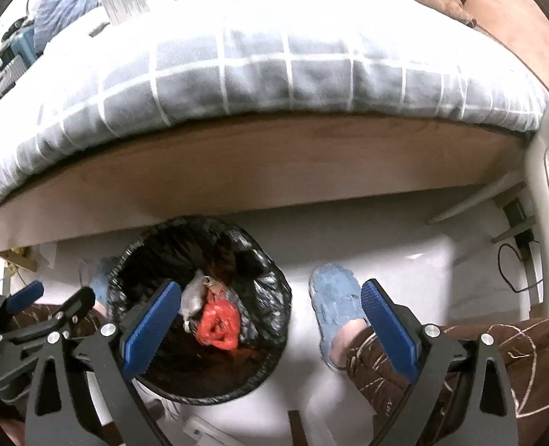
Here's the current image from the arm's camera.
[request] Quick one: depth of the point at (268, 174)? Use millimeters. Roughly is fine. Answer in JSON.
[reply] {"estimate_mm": 265}
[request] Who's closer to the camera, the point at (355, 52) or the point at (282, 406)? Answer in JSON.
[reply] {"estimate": "point at (355, 52)"}
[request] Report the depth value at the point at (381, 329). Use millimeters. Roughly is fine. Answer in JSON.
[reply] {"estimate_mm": 86}
